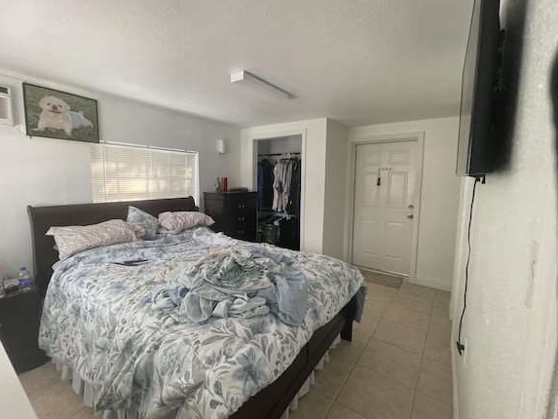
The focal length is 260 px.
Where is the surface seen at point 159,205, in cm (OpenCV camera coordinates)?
(-143, -5, 307)

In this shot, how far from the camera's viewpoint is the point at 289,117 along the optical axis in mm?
3446

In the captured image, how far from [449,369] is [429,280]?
68.0 inches

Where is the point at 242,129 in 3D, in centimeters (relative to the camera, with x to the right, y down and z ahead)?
(-59, -131, 420)

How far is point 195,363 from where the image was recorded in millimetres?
1000

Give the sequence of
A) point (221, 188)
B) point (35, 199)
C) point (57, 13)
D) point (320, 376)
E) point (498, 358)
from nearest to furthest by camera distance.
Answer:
point (498, 358), point (57, 13), point (320, 376), point (35, 199), point (221, 188)

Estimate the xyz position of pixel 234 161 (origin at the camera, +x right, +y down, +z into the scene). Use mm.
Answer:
(-722, -779, 4153)

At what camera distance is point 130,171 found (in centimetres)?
290

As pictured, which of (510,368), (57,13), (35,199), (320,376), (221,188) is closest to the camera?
(510,368)

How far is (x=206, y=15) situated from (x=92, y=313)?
69.6 inches

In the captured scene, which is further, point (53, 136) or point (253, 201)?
point (253, 201)

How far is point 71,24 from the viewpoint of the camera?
1.45m

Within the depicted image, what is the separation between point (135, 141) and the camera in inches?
113

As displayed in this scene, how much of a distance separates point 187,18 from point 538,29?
4.89ft

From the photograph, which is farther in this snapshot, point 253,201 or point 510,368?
point 253,201

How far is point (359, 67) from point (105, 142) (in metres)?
2.52

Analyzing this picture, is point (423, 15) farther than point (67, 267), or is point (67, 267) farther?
point (67, 267)

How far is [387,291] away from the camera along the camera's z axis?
3308mm

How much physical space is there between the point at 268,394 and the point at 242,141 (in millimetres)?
3649

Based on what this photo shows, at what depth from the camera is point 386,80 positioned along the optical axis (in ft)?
7.16

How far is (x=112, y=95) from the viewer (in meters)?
2.64

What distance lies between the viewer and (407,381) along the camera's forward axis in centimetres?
186

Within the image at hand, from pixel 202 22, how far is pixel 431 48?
1.43 m
